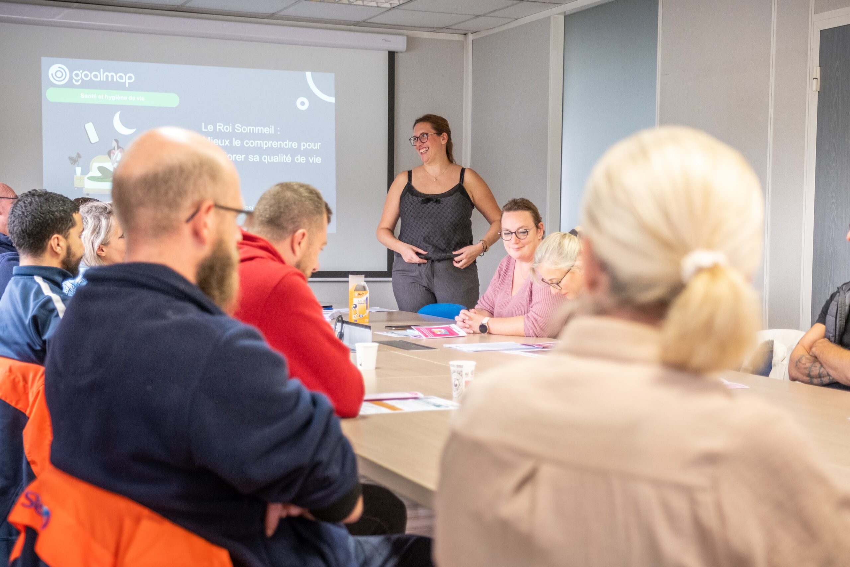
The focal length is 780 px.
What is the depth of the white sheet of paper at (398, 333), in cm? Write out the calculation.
Opposite edges: (375, 333), (420, 334)
Physical size ≈ 20.7 cm
Size in pixels = √((420 − 375)² + (334 − 333)²) = 45 px
Depth = focal length × physical size / size in pixels = 780 × 20.7 / 45 = 358.8 cm
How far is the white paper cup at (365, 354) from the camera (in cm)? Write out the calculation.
Opposite edges: (366, 342), (366, 369)
Physical size ≈ 9.0 cm
Size in pixels = 369 − 342 = 27 px
Depth = focal length × physical size / size in pixels = 780 × 9.0 / 27 = 260.0 cm
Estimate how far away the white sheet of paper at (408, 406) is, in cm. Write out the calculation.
Opposite edges: (360, 409), (457, 403)
Physical size ≈ 24.7 cm
Size in pixels = √((457 − 360)² + (409 − 403)²) = 97 px
Depth = focal length × physical size / size in pixels = 780 × 24.7 / 97 = 198.6 cm
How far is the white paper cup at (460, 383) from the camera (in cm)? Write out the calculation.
Opposite edges: (454, 360), (457, 401)
Physical size ≈ 10.7 cm
Size in pixels = √((457 − 454)² + (401 − 360)²) = 41 px
Depth = focal length × physical size / size in pixels = 780 × 10.7 / 41 = 203.6 cm
